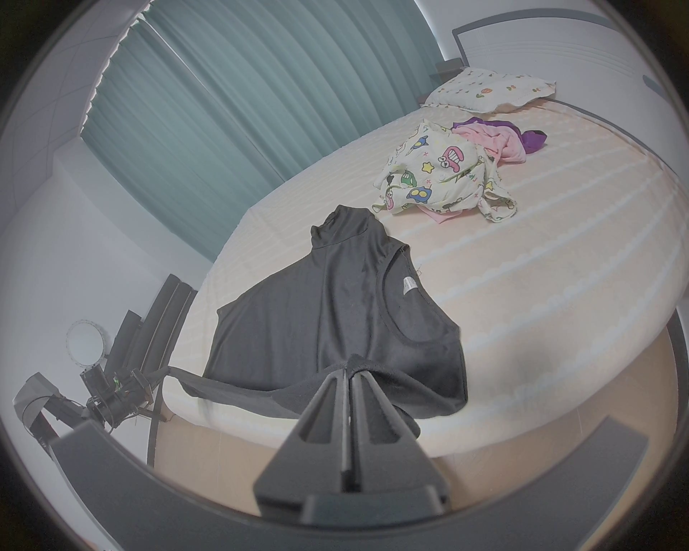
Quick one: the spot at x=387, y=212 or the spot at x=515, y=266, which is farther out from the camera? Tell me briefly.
The spot at x=387, y=212, by depth.
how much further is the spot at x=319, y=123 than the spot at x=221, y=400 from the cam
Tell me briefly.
915 millimeters, approximately.
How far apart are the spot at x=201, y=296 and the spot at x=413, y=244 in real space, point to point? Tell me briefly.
Estimated: 996 millimeters.
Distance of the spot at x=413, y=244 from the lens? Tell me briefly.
I'd estimate 324 millimeters.
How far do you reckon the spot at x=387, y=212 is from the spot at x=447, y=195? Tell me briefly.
160 millimeters
